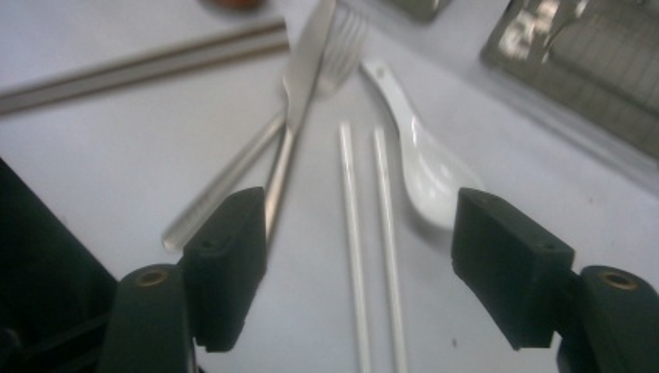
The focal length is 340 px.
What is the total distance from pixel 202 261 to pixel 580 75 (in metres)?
0.24

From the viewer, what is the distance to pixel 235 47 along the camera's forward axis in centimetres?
24.3

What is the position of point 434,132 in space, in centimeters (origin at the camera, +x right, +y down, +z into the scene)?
(7.0, -3.6, 22.4)

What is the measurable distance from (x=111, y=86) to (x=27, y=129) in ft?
0.19

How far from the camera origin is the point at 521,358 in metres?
0.18

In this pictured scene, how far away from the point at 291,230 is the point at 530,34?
0.19m

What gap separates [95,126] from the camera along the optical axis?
0.731ft

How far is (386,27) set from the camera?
0.827 feet

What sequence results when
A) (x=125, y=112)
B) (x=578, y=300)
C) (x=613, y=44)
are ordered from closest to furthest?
(x=578, y=300) → (x=613, y=44) → (x=125, y=112)

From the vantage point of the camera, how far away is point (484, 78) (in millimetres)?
238

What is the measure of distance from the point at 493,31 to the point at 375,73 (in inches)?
3.65

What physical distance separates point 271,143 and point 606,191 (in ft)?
0.71

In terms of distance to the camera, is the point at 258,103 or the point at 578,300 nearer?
the point at 578,300

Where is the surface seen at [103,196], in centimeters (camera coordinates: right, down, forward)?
(-14.0, 0.6, 20.8)

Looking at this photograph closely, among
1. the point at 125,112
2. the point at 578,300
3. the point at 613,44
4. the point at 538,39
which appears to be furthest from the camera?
the point at 125,112

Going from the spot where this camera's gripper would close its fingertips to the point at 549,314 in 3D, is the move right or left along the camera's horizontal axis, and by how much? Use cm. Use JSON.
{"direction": "right", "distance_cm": 3.6}

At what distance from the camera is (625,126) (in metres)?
0.21

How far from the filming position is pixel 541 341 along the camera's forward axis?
71 millimetres

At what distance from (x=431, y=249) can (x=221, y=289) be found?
0.510 feet

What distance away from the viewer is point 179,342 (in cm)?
5.1

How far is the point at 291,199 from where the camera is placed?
0.683ft

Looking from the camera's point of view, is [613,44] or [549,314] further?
[613,44]

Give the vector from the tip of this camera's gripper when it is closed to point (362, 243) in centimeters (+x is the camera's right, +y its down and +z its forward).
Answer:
(1.1, 2.7, 8.8)

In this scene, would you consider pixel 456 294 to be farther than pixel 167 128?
No

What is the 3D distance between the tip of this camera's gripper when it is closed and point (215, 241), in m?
0.05

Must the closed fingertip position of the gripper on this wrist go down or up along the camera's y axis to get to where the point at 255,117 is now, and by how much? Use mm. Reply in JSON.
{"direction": "up", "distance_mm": 53}

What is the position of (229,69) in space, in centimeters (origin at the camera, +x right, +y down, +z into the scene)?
(-7.0, -8.3, 23.8)
